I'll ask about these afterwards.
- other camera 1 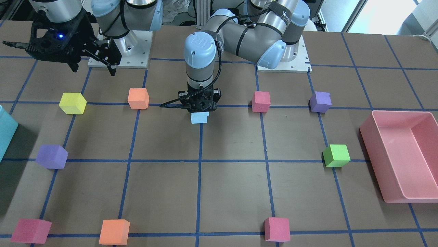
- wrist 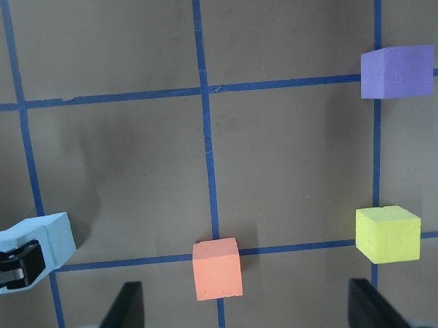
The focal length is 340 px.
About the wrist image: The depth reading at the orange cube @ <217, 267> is 44 cm.
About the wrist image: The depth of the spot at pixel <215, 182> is 48 cm.
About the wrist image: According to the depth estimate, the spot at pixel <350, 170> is 48 cm from the camera.
